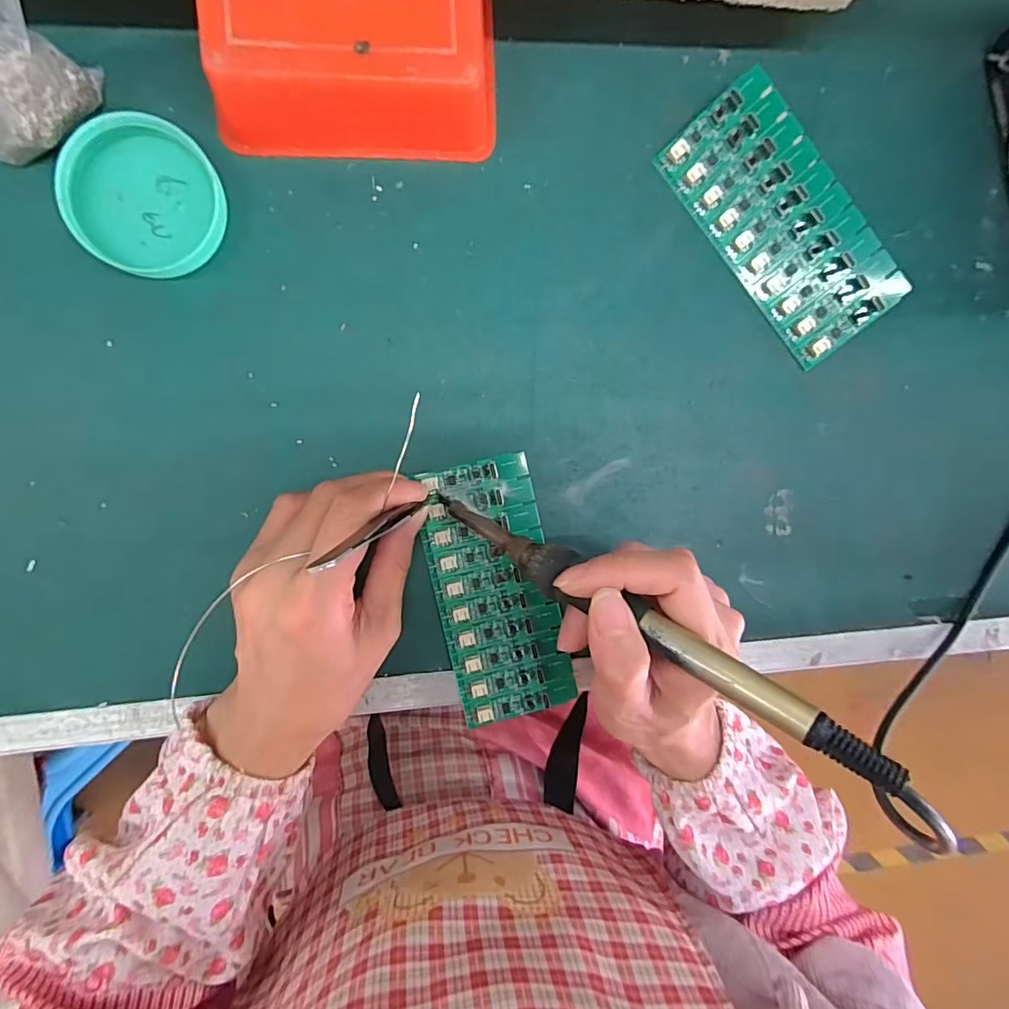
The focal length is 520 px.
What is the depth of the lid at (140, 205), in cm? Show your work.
Edges: (54, 194), (226, 195)
True span ≈ 8.0 cm
Span in the image = √((226 - 54)² + (195 - 194)²) = 172 px
Depth = focal length × true span / span in the image = 520 × 8.0 / 172 = 24.2 cm
